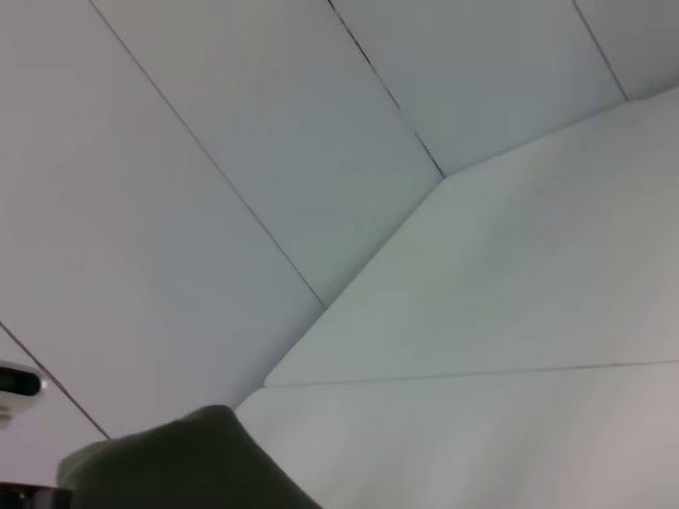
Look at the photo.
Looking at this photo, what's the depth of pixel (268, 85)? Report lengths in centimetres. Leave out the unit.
107.8
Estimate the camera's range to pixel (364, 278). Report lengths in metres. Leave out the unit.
1.116
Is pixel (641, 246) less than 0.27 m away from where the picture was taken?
no
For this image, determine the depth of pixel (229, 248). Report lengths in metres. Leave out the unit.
1.010
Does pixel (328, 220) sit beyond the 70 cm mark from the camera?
yes
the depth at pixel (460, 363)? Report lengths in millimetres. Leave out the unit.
660
